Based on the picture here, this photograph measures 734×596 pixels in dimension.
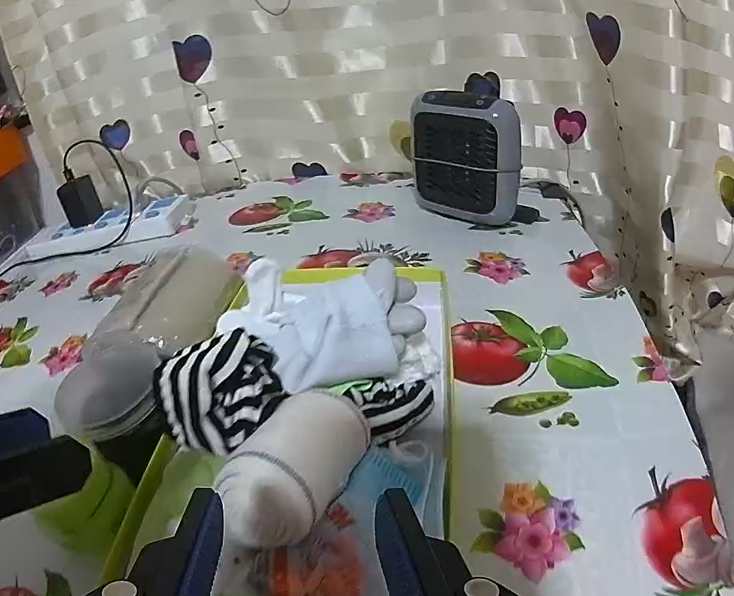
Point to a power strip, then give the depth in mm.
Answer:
(115, 220), 554 mm

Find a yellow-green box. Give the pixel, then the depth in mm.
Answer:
(437, 361), 284 mm

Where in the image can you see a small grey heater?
(462,155)

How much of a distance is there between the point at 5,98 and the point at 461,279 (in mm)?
761

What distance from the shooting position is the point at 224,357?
20.4cm

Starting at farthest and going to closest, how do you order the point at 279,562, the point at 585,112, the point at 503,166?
the point at 585,112 → the point at 503,166 → the point at 279,562

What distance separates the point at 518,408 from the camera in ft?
0.890

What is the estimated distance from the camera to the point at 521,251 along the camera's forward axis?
0.432 meters

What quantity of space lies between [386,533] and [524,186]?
551 millimetres

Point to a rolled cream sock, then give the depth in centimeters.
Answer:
(291, 468), 16.3 centimeters

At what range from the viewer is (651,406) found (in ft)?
0.839

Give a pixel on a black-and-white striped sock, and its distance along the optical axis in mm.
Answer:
(214,392), 196 mm

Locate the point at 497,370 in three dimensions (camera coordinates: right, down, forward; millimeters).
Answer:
(87, 45, 300)

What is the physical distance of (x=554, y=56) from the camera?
497 millimetres

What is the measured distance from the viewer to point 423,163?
1.563 ft

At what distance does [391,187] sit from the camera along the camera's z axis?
0.588 m

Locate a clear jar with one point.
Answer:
(138, 346)

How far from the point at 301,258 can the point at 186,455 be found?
0.850 feet

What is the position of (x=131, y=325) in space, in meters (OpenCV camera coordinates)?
(-0.145, 0.014, 0.265)

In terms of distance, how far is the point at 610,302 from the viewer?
13.76 inches

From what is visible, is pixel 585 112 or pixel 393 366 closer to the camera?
pixel 393 366

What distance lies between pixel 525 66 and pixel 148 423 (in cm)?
55.8

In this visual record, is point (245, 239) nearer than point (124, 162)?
Yes
